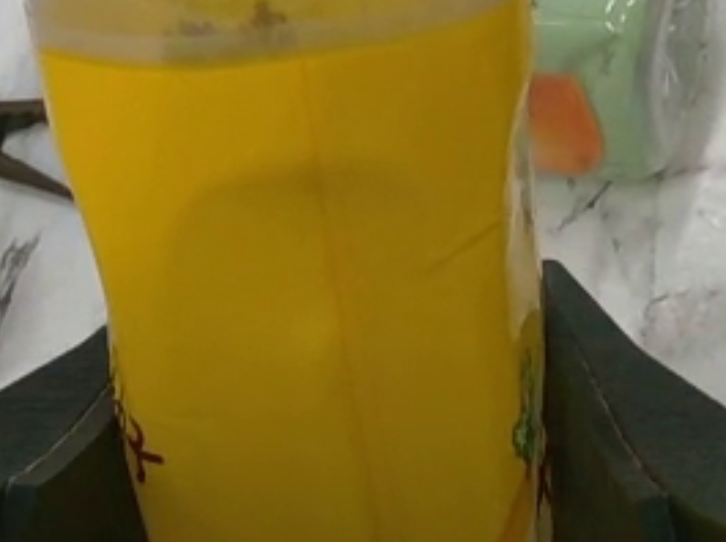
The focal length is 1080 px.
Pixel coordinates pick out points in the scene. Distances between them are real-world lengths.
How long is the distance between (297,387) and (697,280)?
0.259 m

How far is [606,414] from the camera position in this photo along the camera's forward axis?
92 millimetres

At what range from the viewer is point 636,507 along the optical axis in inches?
2.84

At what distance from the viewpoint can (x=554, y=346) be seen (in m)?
0.110

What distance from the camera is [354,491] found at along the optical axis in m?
0.092

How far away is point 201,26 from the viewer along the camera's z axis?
0.077 metres

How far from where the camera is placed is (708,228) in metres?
0.327

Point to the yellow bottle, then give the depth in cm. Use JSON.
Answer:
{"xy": [319, 302], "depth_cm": 8.5}

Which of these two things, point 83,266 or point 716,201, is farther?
point 83,266

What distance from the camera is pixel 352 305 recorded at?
8.5cm

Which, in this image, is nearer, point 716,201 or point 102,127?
point 102,127

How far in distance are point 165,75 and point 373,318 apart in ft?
0.082

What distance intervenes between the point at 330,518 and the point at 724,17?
30.6 cm

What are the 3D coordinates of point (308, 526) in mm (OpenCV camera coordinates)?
(-4, 21, 93)

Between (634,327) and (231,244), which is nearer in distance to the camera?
(231,244)

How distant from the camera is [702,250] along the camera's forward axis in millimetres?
326

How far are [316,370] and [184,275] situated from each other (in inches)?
0.50

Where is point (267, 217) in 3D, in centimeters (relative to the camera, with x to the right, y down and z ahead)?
(-0.7, -0.4, 8.2)
